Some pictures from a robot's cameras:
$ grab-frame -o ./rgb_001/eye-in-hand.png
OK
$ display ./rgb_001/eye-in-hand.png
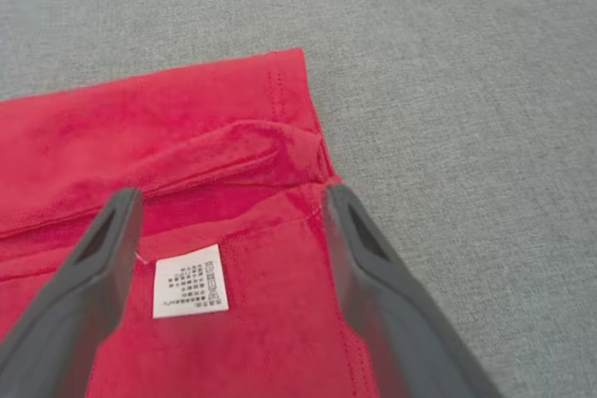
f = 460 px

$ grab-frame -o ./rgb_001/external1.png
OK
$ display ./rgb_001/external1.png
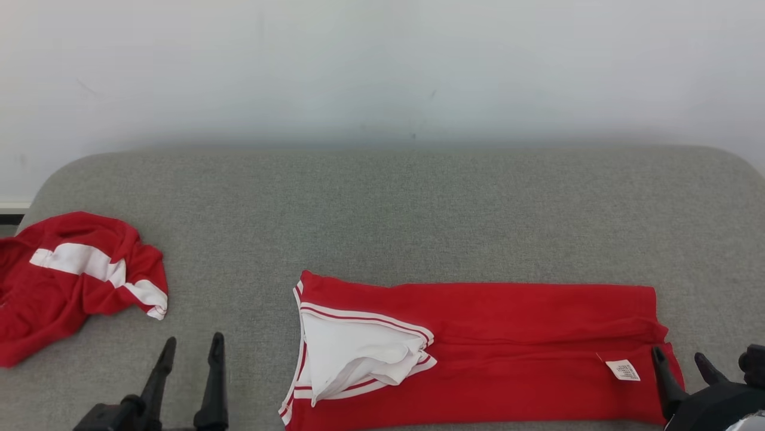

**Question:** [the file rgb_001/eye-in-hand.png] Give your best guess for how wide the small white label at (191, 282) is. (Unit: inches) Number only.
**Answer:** 1.1

